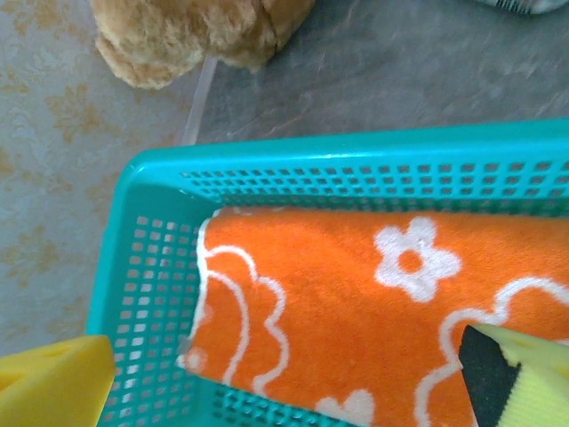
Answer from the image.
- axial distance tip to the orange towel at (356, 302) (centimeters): 10.9
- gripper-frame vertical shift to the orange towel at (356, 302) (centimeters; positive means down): 7.7
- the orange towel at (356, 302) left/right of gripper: right
